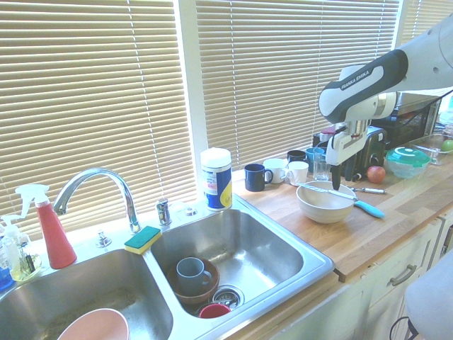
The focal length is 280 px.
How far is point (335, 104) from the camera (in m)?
0.633
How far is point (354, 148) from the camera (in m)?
0.821
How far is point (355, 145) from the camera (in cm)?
82.4
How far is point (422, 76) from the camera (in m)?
0.464
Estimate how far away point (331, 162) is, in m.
0.765
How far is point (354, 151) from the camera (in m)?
0.832
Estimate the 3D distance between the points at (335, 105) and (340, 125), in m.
0.159
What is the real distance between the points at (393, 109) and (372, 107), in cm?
5.5
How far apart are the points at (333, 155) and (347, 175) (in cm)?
17.6
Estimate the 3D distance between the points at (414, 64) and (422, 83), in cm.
3.7
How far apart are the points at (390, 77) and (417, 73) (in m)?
0.040
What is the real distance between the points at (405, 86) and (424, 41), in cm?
7.4
